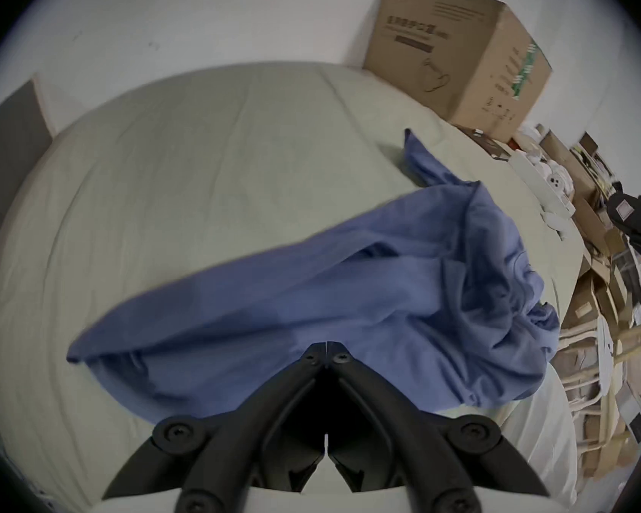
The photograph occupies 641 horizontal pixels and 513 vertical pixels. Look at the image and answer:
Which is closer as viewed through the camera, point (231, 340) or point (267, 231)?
point (231, 340)

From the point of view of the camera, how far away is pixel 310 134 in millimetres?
312

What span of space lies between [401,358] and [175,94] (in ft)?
2.406

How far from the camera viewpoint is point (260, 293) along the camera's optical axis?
0.167 metres

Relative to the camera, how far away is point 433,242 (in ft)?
0.721

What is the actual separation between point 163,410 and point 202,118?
44.1 centimetres

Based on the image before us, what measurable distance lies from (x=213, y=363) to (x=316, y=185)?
0.215m

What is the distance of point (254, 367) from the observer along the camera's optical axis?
14.5 centimetres

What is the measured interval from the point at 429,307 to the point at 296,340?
122 millimetres

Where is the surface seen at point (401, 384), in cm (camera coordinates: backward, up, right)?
(-15.1, -10.6, 6.6)

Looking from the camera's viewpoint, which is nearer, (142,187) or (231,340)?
(231,340)

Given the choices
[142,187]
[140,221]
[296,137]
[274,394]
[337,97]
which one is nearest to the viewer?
[274,394]

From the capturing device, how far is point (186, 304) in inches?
5.98

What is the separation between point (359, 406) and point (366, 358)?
104 millimetres

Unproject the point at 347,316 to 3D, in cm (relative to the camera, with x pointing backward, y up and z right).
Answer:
(-17.1, -4.9, 2.2)

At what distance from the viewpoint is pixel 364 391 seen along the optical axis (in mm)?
65

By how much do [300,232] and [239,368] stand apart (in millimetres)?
135

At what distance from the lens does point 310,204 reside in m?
0.233

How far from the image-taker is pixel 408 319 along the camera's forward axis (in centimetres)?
18.1

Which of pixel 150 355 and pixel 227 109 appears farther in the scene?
pixel 227 109

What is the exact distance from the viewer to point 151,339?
0.133 metres

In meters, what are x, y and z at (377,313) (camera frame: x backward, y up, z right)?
(-0.173, -0.047, 0.047)

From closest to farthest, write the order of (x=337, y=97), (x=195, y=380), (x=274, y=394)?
(x=274, y=394) < (x=195, y=380) < (x=337, y=97)
